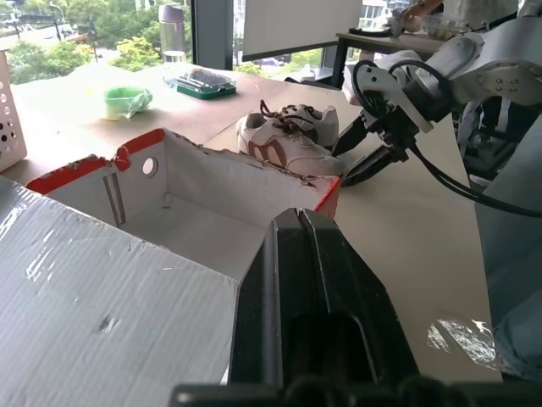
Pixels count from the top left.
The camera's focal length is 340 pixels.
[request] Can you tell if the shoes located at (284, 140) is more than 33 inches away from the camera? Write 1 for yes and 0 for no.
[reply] 0
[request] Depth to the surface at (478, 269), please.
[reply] 12 inches.
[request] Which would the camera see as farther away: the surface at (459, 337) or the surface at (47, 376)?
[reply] The surface at (459, 337).
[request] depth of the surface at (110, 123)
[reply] 21 inches.
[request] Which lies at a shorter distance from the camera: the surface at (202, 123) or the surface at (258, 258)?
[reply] The surface at (258, 258).
